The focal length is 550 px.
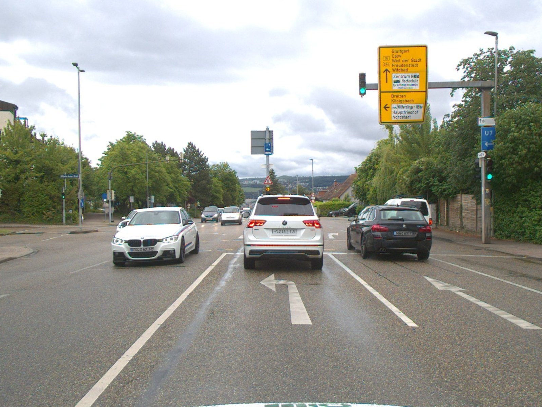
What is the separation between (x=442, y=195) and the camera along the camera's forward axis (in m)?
30.9

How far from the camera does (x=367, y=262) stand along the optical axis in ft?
46.3

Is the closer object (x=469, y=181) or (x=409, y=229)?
(x=409, y=229)

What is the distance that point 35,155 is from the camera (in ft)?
153

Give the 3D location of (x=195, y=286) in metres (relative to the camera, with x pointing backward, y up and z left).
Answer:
(-9.77, -1.41, 1.34)

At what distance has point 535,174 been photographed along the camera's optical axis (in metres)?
23.0

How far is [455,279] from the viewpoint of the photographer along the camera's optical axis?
10.9 meters

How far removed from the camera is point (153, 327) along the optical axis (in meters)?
6.64

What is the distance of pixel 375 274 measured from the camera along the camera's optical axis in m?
11.4

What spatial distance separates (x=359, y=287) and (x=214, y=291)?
100 inches

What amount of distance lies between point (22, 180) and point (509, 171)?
39333 millimetres

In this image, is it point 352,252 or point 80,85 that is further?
point 80,85

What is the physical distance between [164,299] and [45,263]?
8390mm

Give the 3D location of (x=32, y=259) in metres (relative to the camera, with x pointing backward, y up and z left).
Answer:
(-17.67, -1.71, 7.64)

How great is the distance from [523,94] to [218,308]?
19713mm

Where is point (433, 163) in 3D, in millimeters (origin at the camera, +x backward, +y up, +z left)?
(-32767, 2262, -9761)

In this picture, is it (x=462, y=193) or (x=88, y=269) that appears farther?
(x=462, y=193)

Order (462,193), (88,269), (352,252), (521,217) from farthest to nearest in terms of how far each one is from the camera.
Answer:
(462,193) > (521,217) > (352,252) > (88,269)

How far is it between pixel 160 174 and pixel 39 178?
31149 millimetres

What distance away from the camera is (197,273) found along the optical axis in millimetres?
11770

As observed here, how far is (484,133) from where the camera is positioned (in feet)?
71.9

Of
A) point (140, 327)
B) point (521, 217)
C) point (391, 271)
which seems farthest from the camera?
point (521, 217)

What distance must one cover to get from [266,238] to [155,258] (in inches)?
157
